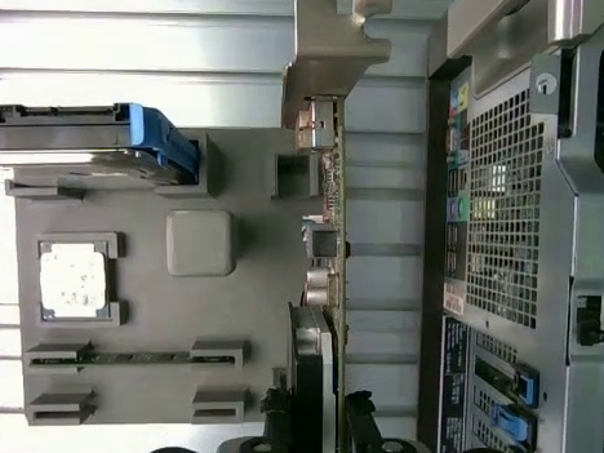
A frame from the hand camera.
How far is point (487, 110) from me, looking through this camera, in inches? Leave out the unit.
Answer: 11.4
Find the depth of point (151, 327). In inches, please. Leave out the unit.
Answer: 14.2
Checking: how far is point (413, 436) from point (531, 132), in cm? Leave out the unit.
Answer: 24.0
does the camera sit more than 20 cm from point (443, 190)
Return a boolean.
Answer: True
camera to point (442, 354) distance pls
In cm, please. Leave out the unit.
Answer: 35.3
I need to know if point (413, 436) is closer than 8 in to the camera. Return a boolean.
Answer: False
